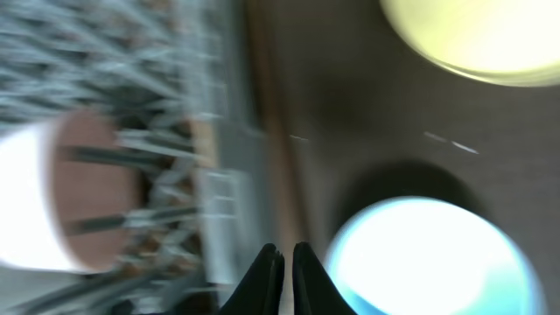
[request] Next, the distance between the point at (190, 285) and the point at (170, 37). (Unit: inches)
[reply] 9.2 in
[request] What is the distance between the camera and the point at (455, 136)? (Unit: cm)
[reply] 22.4 cm
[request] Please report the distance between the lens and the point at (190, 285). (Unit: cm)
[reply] 25.0 cm
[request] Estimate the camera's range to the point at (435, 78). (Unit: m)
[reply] 0.231 m
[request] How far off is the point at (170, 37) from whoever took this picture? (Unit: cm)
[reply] 27.7 cm
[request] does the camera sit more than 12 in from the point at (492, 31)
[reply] no
